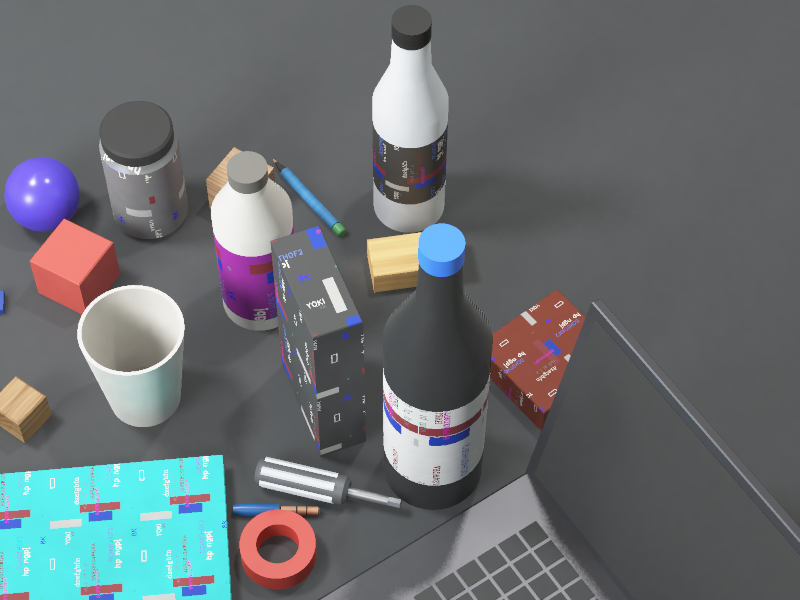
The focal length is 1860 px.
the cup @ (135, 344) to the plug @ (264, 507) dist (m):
0.17
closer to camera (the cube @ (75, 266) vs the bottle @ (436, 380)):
bottle
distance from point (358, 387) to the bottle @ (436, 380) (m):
0.13
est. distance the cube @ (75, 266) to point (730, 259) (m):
0.54
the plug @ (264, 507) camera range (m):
1.41
